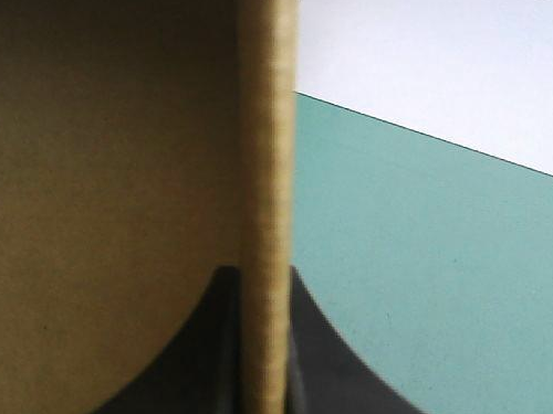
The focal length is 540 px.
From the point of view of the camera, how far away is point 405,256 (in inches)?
20.28

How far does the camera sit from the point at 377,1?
58.8cm

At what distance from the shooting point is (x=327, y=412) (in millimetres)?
70

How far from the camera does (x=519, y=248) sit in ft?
1.750

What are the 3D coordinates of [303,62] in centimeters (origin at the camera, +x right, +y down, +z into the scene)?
(3.2, -17.0, 63.1)

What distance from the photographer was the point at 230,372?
0.081 m

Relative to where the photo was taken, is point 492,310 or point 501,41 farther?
point 501,41

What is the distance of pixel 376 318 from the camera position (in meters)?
0.480

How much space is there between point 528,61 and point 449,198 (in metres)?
0.169

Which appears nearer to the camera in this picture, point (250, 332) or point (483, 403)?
point (250, 332)

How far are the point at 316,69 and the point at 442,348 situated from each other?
33.1 cm

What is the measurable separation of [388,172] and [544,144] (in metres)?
0.177

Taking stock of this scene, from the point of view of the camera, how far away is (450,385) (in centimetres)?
45.7

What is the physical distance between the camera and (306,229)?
20.44 inches

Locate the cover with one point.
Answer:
(74, 166)

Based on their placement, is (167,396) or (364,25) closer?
(167,396)

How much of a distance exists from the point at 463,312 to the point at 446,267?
0.140 feet

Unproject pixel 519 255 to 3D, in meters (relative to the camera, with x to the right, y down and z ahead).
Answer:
(0.225, 0.044, 0.530)
